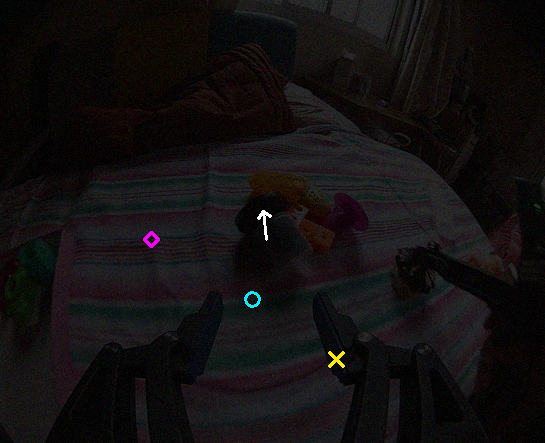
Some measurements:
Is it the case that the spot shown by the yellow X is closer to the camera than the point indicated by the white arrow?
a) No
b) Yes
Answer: b) Yes
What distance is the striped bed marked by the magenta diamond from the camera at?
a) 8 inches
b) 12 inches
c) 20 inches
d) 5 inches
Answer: a) 8 inches
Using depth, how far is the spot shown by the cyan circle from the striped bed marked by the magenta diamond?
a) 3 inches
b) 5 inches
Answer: b) 5 inches
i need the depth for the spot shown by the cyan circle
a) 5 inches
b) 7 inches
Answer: b) 7 inches
